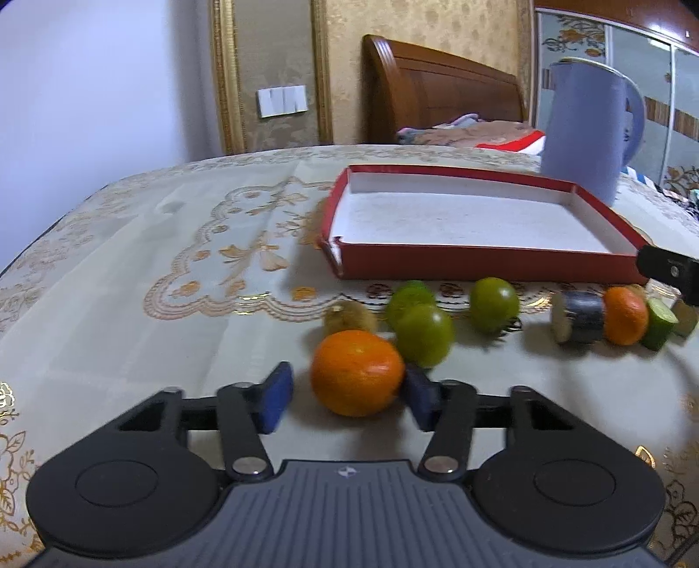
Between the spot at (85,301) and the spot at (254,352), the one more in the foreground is the spot at (254,352).
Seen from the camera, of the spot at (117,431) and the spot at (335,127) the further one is the spot at (335,127).
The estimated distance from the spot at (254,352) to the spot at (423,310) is 0.10 meters.
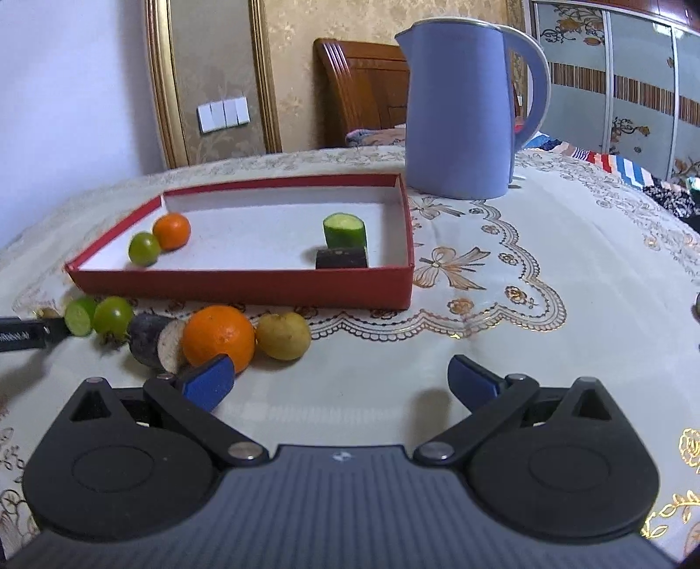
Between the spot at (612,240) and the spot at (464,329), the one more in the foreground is the spot at (464,329).
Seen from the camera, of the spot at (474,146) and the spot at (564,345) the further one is the spot at (474,146).
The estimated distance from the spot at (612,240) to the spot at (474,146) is 0.20 meters.
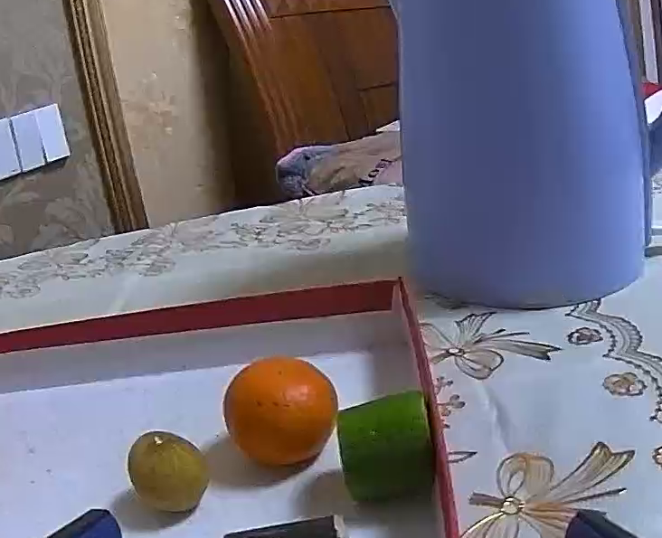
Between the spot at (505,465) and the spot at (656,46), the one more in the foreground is the spot at (505,465).
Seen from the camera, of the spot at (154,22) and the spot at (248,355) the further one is the spot at (154,22).
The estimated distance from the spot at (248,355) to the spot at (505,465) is 0.15 meters.
